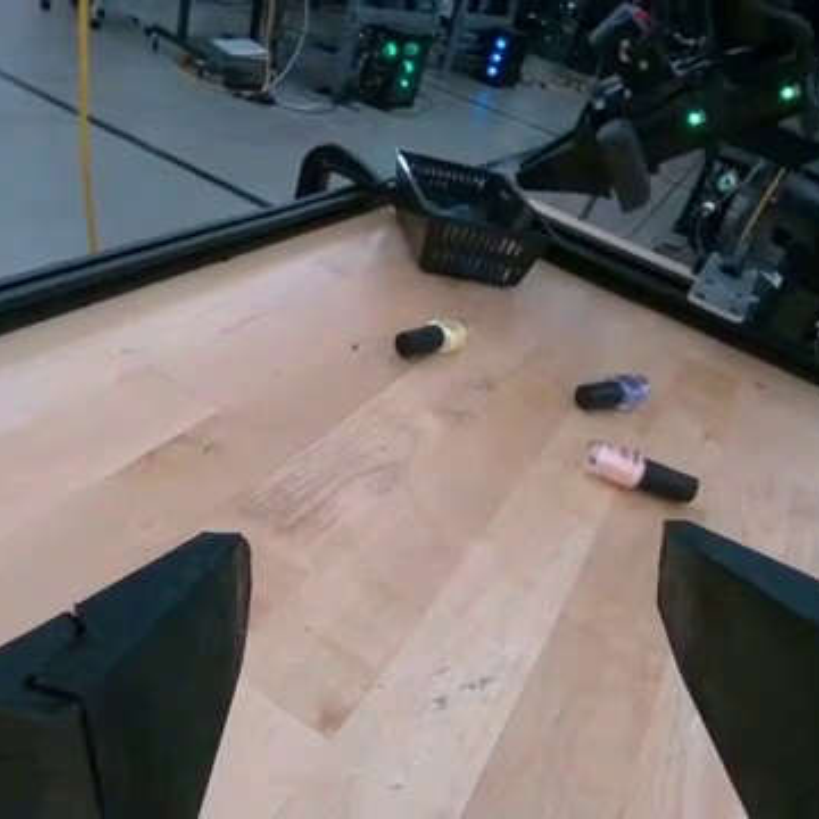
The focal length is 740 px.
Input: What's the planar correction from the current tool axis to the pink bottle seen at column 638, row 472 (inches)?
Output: It's 5.1 in right and 4.4 in down in the gripper's frame.
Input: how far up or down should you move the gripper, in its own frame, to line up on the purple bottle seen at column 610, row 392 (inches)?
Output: Move the gripper 3.6 in down.
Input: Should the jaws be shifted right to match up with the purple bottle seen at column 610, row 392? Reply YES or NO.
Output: YES.
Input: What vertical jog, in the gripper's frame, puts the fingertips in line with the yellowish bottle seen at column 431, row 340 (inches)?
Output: It's 2.3 in down.
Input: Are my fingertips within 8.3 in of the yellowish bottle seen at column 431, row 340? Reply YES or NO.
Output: NO.
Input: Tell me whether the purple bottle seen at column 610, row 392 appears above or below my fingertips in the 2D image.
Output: In the 2D image, the purple bottle seen at column 610, row 392 is above the fingertips.
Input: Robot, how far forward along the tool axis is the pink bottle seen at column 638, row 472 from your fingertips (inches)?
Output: Something like 10.8 in.
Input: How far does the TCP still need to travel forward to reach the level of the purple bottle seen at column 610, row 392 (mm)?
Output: About 355 mm, forward only.
